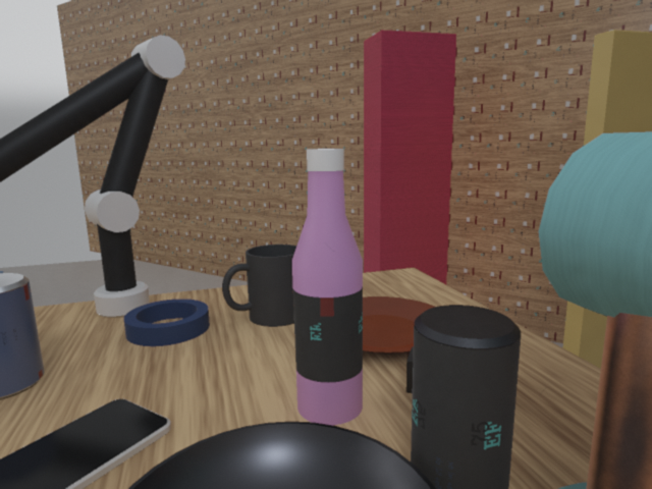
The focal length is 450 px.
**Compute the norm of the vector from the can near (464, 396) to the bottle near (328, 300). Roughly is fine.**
13 cm.

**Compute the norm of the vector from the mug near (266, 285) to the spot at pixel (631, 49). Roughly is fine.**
127 cm.

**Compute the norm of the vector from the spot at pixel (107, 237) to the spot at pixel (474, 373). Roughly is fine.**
54 cm.

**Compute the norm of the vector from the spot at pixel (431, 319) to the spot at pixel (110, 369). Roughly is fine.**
37 cm.

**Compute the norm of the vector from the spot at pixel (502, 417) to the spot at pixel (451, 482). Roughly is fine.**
5 cm.

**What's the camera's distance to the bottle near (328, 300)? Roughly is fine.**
36 cm.

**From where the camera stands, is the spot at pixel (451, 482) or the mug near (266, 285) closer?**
The spot at pixel (451, 482).

